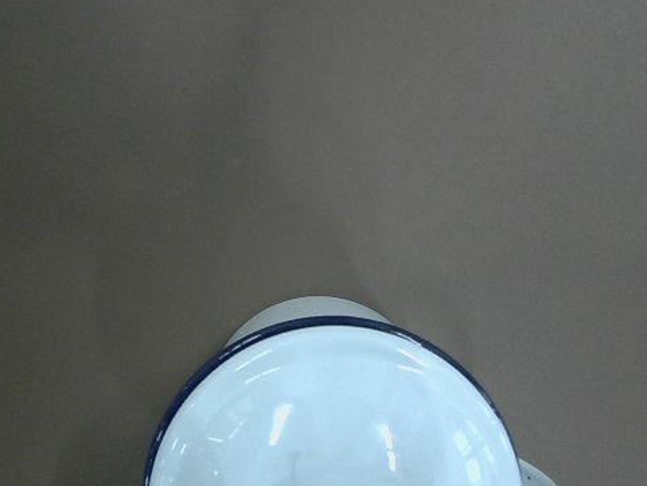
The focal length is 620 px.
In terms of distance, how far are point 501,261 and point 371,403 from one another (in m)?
0.135

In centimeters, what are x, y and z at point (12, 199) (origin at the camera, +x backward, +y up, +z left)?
(-27.3, 1.9, 13.9)

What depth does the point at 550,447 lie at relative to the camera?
29.0 cm

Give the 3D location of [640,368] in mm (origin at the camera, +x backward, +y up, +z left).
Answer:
(-290, -56, -143)

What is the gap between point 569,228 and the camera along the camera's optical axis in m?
0.285

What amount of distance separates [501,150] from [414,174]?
4.0 cm

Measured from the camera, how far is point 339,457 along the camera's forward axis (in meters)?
0.170

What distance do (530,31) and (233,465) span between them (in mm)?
223

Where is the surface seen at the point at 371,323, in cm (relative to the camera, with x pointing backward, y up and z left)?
(-18.0, -2.3, -1.4)

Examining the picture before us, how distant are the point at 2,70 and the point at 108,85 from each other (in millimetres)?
48

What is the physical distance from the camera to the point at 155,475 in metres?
0.174

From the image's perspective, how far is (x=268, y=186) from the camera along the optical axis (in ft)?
0.913

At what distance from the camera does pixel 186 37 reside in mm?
273

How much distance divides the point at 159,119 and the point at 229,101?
0.032 meters

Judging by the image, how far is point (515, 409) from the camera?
0.288 meters

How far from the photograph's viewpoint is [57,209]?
0.899ft

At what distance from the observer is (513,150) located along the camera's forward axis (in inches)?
11.12

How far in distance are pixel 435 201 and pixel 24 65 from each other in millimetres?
193
